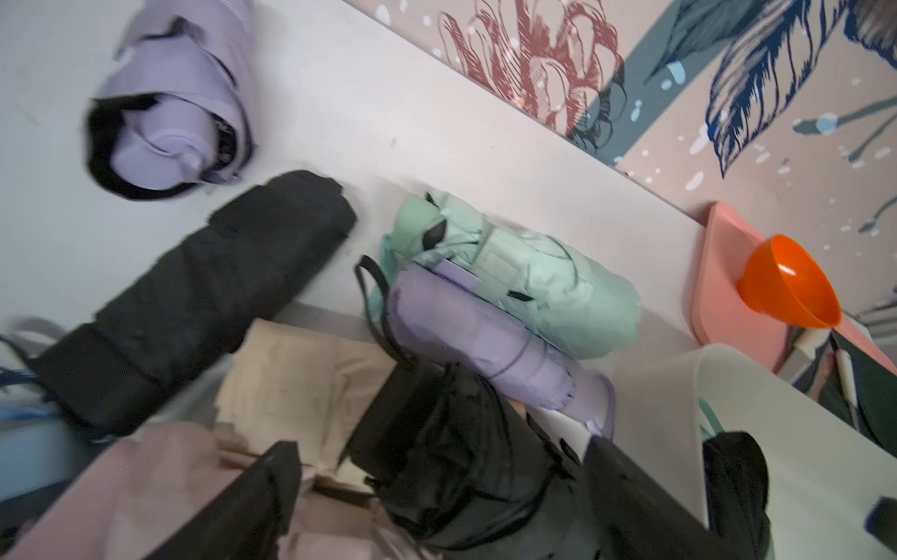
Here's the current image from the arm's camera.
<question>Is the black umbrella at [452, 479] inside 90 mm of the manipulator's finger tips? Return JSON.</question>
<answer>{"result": true}</answer>
